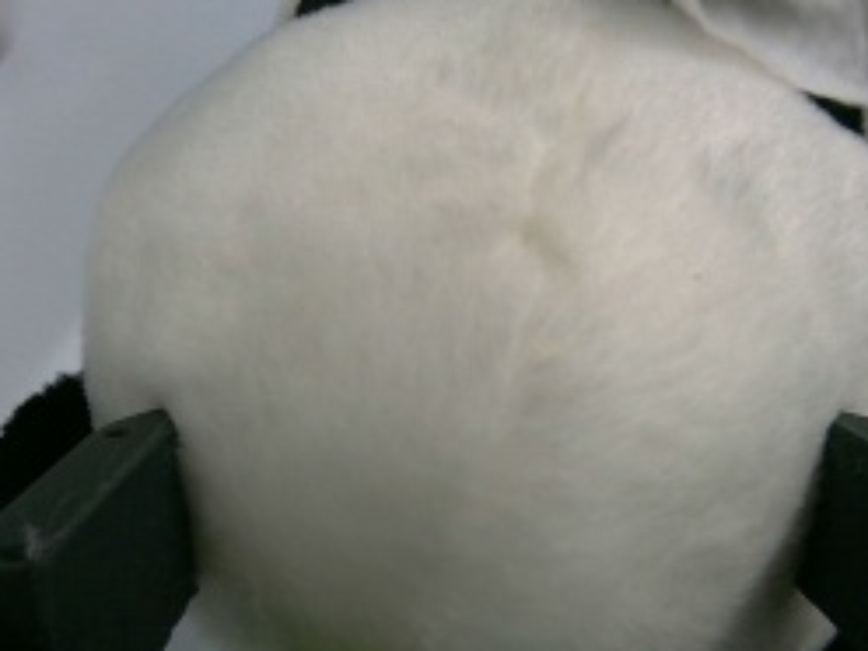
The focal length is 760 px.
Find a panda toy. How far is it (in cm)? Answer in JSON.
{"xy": [512, 362], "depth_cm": 8.2}
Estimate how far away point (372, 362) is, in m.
0.085
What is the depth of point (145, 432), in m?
0.089
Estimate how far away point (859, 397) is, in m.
0.093
